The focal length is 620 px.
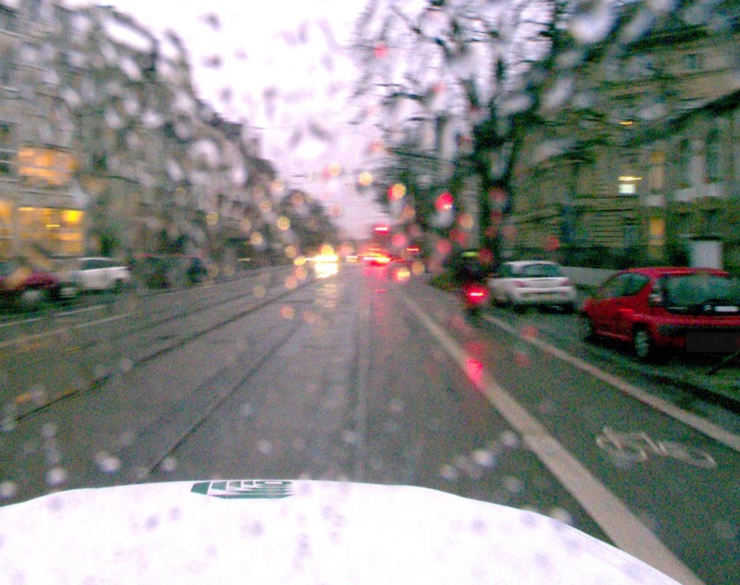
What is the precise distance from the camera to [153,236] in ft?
156

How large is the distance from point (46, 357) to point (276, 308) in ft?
29.8

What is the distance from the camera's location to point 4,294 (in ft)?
53.5

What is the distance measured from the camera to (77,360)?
8055 millimetres

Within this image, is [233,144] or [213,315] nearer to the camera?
[213,315]

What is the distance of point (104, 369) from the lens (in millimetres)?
7394

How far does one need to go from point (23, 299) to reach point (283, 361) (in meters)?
10.1

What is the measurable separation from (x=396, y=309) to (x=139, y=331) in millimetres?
8578

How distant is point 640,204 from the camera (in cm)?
3798

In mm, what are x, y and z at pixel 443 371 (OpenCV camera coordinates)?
(840, 997, 8529)

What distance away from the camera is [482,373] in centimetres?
861

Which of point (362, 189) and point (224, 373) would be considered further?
point (362, 189)

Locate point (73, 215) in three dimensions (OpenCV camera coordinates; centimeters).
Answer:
(-1646, -410, 3139)

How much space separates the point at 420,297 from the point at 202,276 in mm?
15379

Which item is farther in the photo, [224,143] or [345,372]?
[224,143]

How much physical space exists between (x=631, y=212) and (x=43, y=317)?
4206cm

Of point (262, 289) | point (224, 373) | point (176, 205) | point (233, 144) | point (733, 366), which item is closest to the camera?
point (224, 373)

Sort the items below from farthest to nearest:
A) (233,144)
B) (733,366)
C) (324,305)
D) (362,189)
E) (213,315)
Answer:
1. (233,144)
2. (362,189)
3. (324,305)
4. (213,315)
5. (733,366)

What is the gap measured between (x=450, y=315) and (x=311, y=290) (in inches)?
392

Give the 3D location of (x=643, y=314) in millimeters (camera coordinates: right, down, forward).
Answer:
(4013, 292, 10796)

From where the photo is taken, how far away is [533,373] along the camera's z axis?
8982mm

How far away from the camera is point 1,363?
7589 millimetres

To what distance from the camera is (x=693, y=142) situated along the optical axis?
3265 cm
